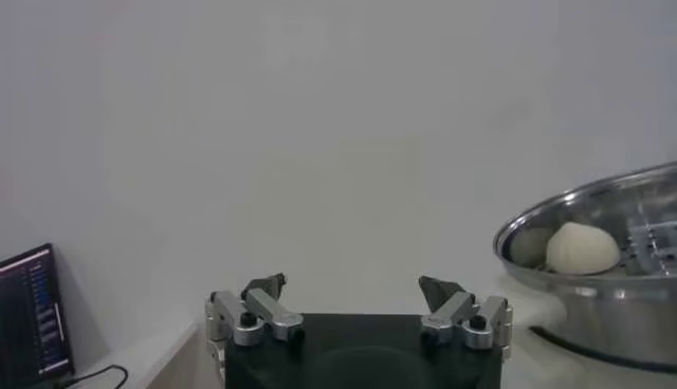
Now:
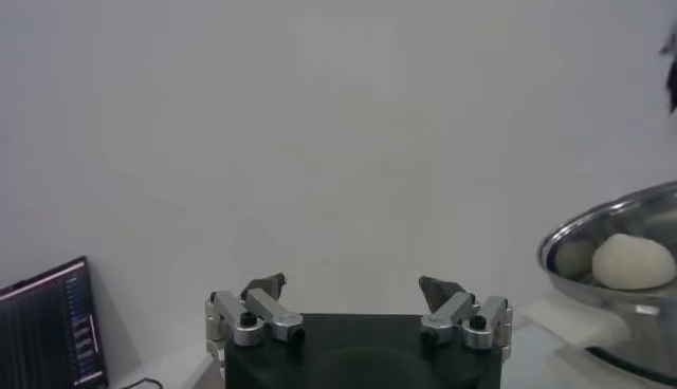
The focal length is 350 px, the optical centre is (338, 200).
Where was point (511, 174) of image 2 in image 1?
[478, 166]
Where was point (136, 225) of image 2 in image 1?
[105, 212]
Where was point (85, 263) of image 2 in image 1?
[50, 251]
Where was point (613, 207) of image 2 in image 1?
[564, 199]
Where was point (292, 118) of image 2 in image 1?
[264, 107]
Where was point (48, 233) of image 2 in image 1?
[9, 219]
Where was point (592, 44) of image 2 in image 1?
[557, 41]
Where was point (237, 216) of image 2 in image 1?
[208, 203]
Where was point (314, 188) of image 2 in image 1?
[286, 177]
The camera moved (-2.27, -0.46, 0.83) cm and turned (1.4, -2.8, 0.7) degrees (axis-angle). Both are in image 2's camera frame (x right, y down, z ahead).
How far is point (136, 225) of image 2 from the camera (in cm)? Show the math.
Same point in image 1: (105, 212)
Lens distortion: small
Without the rotation = (105, 212) rotated by (-1.4, 2.8, -0.7) degrees = (129, 223)
Disparity in x = 129 - 136 = -7 px, too small to triangulate
Estimated depth: about 70.2 cm
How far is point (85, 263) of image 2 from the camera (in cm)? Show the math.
Same point in image 1: (50, 251)
Lens distortion: small
Without the rotation = (50, 251) rotated by (-1.4, 2.8, -0.7) degrees = (77, 261)
Disparity in x = 77 - 85 = -8 px, too small to triangulate
Estimated depth: about 70.4 cm
